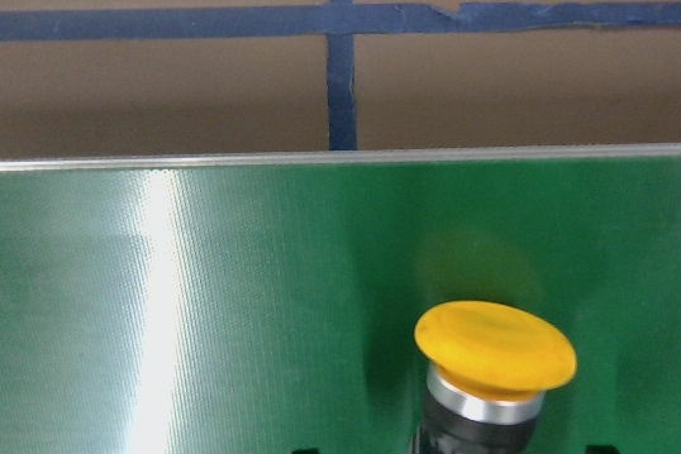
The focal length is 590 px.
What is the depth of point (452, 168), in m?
0.150
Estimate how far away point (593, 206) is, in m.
0.153
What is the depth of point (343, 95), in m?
0.210
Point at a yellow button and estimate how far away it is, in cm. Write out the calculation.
Position in the image: (494, 349)
Opposite edges: (420, 350), (572, 350)
Size in the image = 572 - 420 = 152 px
Physical size ≈ 3.9 cm
Distance from the camera = focal length * physical size / size in the image = 590 * 3.9 / 152 = 15.1 cm
